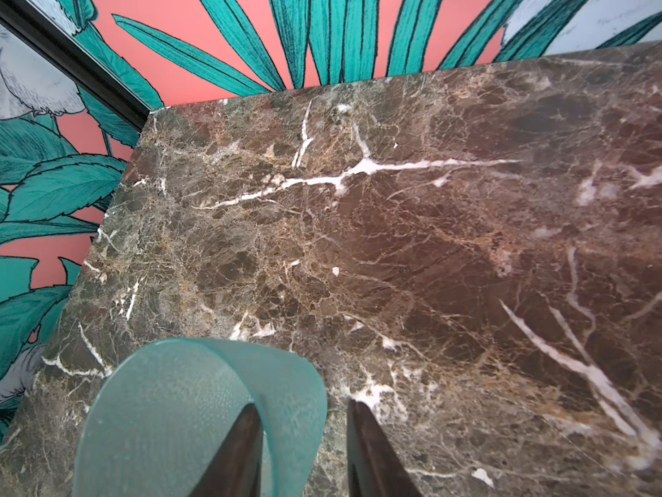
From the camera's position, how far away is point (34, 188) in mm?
324

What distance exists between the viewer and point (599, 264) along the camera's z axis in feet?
0.534

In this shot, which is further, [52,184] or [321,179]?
[52,184]

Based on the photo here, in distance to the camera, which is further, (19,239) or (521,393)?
(19,239)

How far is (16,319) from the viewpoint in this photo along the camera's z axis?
0.322m

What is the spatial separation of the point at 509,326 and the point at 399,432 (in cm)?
8.4

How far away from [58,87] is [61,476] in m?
0.430

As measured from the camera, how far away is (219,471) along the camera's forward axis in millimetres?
61

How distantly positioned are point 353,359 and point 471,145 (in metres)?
0.160

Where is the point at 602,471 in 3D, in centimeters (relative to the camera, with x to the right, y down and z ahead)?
(12.2, 9.4, 13.7)

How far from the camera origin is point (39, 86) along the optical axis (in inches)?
12.58

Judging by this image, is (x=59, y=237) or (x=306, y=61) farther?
(x=59, y=237)

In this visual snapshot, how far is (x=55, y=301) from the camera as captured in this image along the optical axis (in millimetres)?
359

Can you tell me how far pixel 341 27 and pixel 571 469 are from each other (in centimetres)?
30.2

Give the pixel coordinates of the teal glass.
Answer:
(176,408)

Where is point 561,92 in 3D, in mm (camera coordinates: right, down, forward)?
(146, -93, 198)

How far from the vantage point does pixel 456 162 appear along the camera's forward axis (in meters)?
0.207

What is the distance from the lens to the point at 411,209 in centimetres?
20.8
